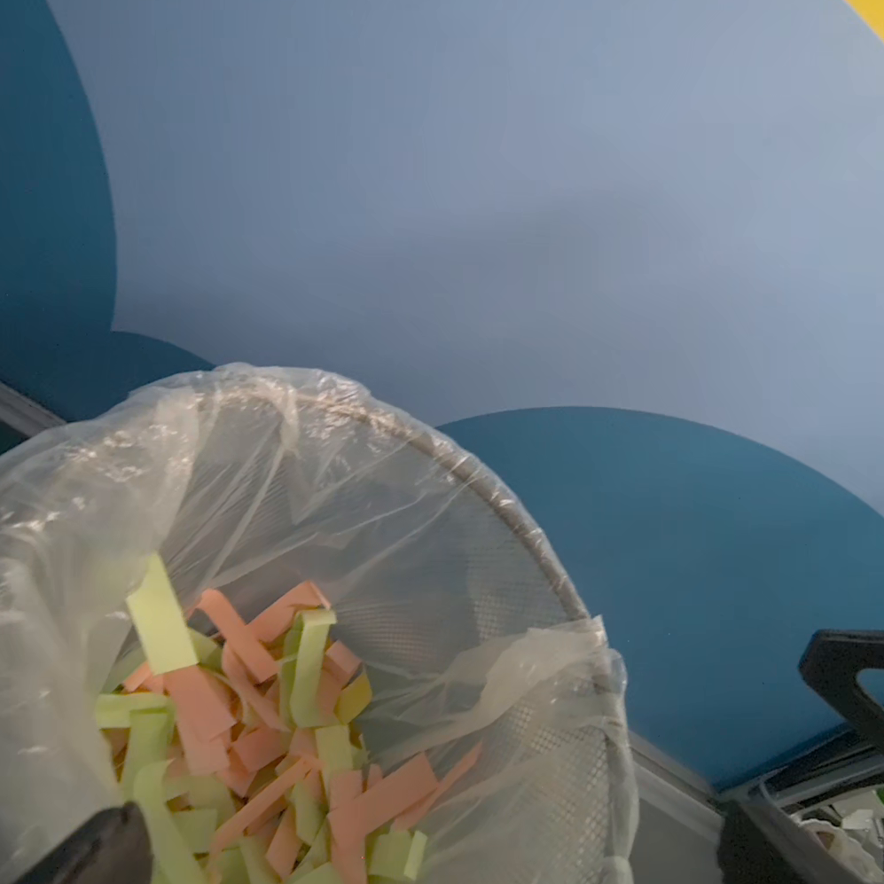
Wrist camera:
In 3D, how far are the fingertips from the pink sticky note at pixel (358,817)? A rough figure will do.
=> 28 centimeters
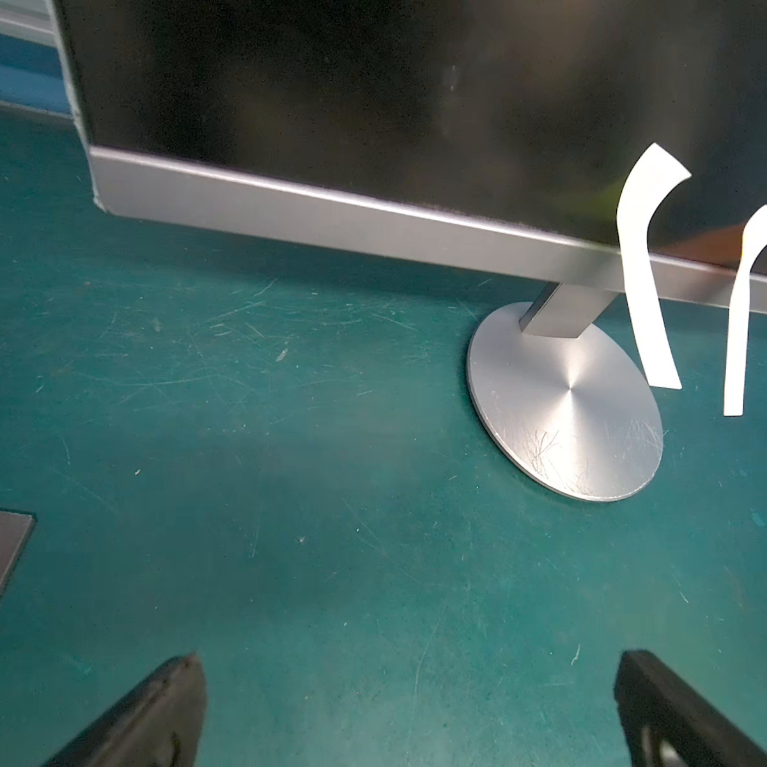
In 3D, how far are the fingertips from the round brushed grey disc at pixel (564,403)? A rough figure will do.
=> 30 centimeters
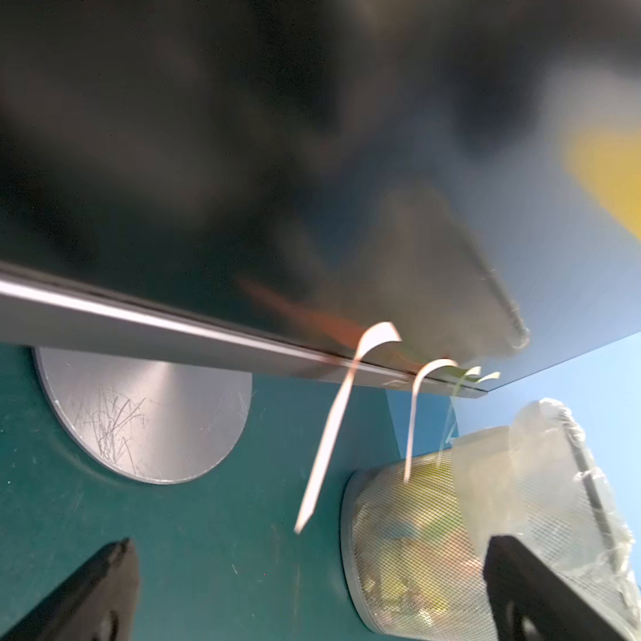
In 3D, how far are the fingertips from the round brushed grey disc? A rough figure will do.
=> 22 centimeters
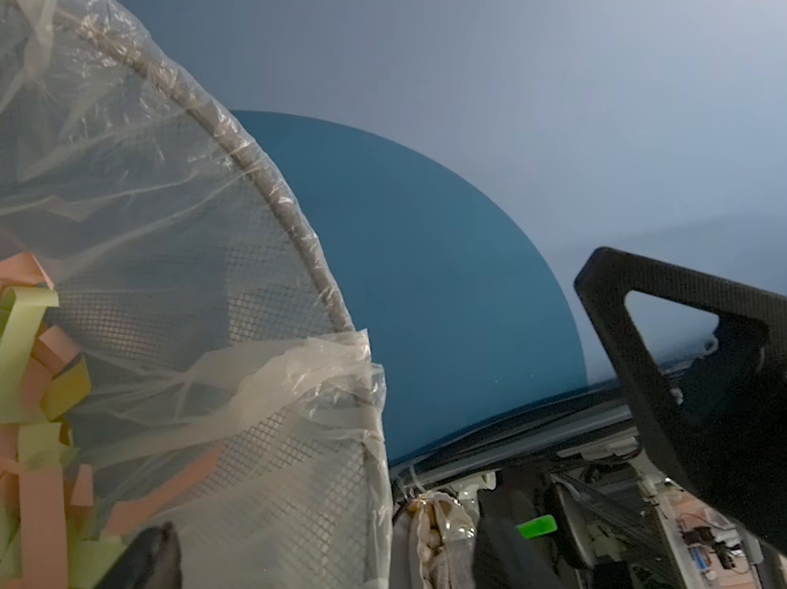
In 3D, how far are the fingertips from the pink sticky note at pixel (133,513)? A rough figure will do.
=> 22 centimeters
